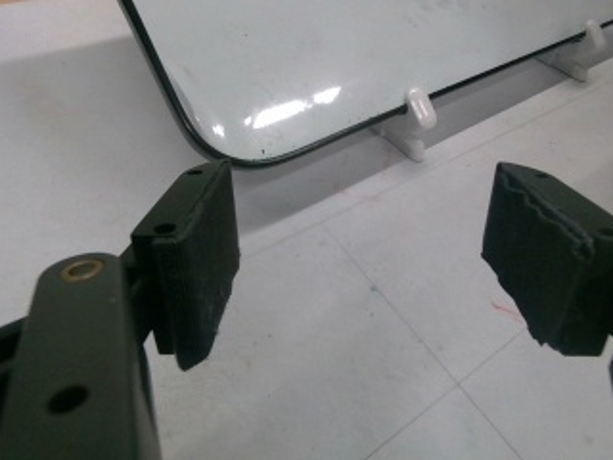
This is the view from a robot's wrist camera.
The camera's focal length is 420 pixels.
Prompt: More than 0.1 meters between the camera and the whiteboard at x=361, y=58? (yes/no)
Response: yes

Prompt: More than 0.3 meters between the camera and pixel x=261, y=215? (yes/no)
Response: no

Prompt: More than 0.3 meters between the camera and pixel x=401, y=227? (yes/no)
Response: no

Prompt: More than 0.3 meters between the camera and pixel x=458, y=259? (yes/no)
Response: no

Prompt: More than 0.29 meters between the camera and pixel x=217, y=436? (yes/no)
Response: no

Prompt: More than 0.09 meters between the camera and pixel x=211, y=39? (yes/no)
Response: yes

